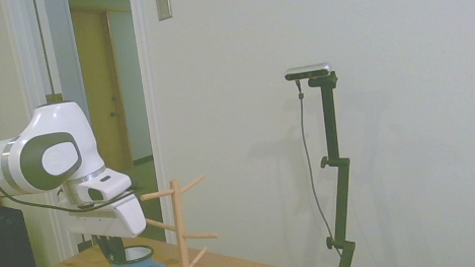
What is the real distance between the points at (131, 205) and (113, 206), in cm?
3.0
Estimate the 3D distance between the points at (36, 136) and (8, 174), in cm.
7.1
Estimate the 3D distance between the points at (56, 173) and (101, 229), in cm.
16.9
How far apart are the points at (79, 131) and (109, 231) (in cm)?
18.9
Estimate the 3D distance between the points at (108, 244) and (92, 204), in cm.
9.3
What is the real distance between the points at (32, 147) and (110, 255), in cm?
27.7
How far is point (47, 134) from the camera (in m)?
0.621
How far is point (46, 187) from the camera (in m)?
0.615
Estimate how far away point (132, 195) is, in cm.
70.2
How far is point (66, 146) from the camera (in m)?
0.632
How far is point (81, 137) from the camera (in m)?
0.677
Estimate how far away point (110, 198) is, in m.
0.671
